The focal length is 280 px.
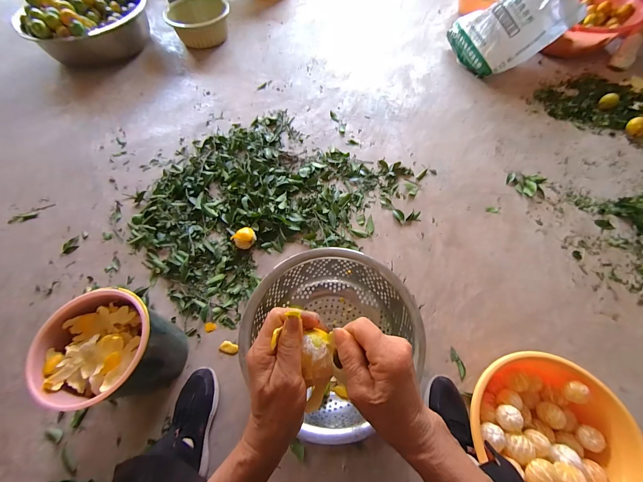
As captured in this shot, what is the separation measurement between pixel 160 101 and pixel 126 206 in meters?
0.581

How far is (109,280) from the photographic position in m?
0.851

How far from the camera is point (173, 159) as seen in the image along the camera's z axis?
42.68 inches

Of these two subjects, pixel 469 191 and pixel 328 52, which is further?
pixel 328 52

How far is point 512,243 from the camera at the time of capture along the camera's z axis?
0.876m

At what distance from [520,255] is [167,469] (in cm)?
97.4

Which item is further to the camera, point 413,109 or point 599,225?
point 413,109

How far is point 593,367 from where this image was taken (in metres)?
0.693

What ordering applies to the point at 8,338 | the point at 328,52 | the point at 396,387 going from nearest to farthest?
the point at 396,387 < the point at 8,338 < the point at 328,52

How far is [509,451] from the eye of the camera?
0.547 metres

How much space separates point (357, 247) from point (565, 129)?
98.6 cm

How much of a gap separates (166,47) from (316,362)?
5.994 feet

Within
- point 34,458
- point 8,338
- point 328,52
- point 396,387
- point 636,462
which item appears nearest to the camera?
point 396,387

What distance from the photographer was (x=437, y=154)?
105.8 centimetres

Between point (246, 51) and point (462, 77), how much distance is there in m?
1.072

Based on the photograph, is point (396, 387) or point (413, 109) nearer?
point (396, 387)

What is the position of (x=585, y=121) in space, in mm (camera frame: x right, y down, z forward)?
(1054, -478, 1106)

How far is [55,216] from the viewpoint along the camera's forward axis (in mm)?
970

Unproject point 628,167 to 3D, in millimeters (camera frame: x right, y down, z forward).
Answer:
(1098, -262, 991)

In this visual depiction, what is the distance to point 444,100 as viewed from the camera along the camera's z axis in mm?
1217

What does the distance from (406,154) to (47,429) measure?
4.331ft

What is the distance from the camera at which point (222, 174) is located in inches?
40.34

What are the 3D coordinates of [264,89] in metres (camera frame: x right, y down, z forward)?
(-0.261, -0.699, 1.274)
